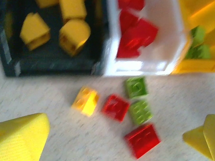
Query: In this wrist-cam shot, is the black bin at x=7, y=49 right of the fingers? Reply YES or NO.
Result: NO
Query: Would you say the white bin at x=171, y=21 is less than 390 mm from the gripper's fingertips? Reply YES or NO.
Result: YES
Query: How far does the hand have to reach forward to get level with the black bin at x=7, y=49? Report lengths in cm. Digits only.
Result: 8.4
